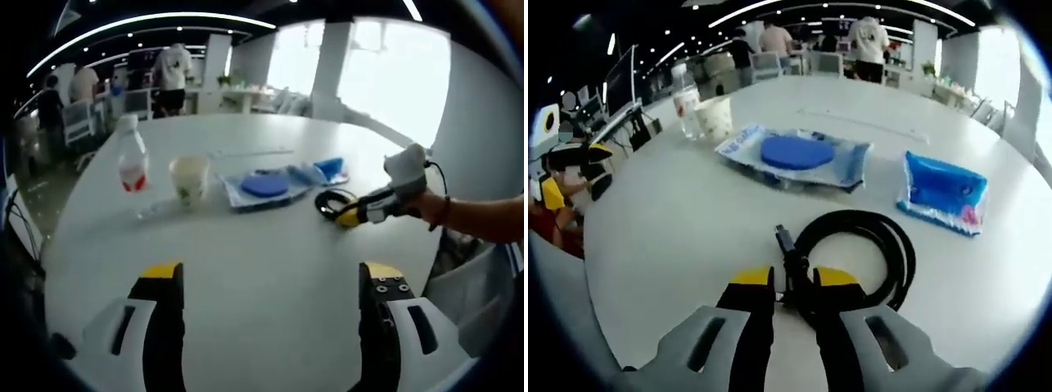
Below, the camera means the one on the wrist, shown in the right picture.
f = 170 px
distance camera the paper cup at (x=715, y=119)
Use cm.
Maybe 25.2 centimetres.
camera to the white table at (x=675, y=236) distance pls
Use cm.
Depth: 15.8 centimetres.
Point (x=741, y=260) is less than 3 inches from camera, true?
No
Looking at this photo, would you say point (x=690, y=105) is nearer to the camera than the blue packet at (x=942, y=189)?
No
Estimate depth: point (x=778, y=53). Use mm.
2193 millimetres, roughly.
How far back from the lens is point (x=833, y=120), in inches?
It's about 12.8 inches away.
